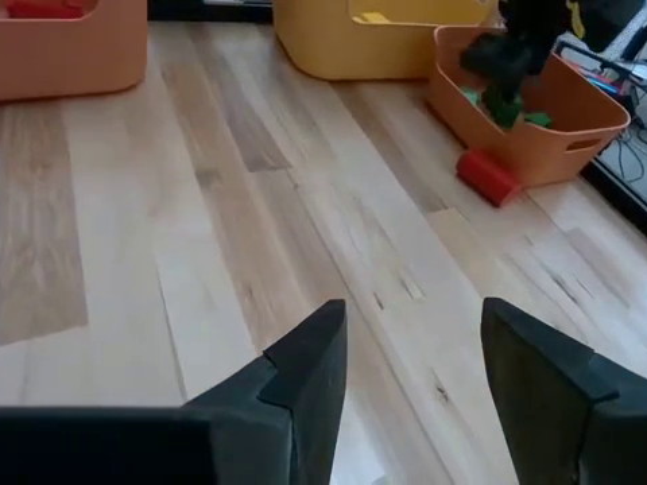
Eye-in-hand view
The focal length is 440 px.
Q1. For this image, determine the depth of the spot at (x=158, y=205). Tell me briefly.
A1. Maybe 13.8 inches.

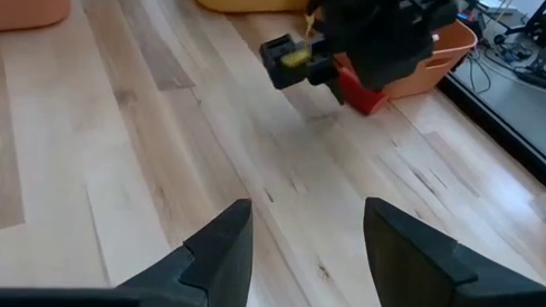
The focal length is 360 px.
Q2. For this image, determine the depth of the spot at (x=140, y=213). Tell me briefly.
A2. Maybe 11.0 inches.

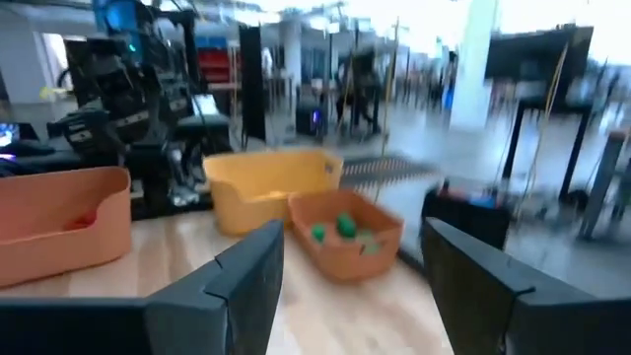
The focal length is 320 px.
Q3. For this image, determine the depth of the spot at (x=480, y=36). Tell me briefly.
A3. Maybe 184.6 inches.

